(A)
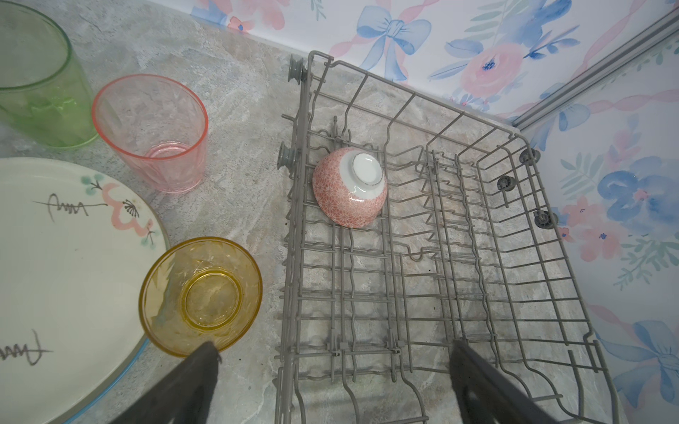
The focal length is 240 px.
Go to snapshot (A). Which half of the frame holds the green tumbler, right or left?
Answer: left
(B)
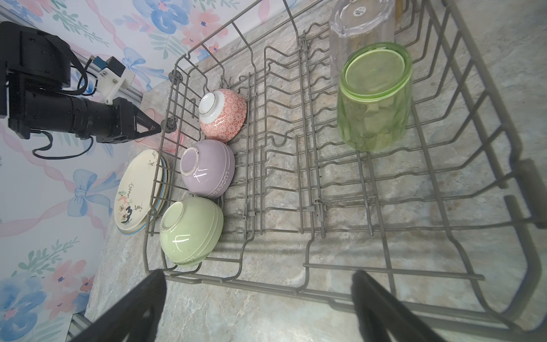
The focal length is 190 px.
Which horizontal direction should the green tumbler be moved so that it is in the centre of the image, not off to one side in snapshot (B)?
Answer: left
